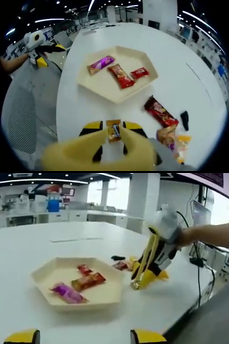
Question: what is distance between the cream hexagonal tray at [46, 284] and pixel [53, 219]
[cm]
Answer: 236.7 cm.

Question: Depth of the cream hexagonal tray at [46, 284] from the viewer? [cm]
Answer: 28.0 cm.

Question: Of pixel [171, 197] and pixel [96, 266], which sits deeper in the scene?
Answer: Pixel [171, 197].

Question: Guess how far pixel [30, 209] is from the lens. [cm]
Answer: 204.5 cm.

Question: Can you tell how far pixel [128, 290] is from the camera? [cm]
Answer: 33.3 cm.

Question: Say whether pixel [16, 257] is located less than 18 cm from the camera that shot this. Write 1 for yes and 0 for no.
Answer: 0

Question: Give me the range from the camera to pixel [37, 224]. [cm]
Answer: 99.5 cm.

Question: Work out how far pixel [53, 219] is from the camera's viewpoint. [cm]
Answer: 229.4 cm.

